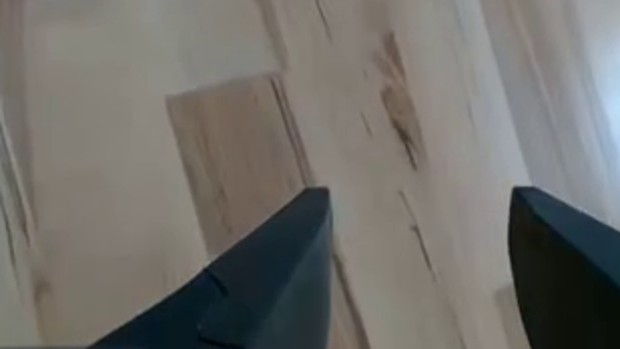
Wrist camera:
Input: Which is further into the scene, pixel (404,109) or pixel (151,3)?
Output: I'd go with pixel (404,109).
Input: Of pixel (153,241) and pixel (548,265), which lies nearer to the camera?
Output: Pixel (548,265), by the look of it.
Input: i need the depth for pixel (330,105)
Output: About 229 mm.
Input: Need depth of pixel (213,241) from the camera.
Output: 212 mm from the camera.
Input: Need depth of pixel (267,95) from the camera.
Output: It's about 221 mm away.
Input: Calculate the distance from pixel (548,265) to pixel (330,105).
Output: 149 mm
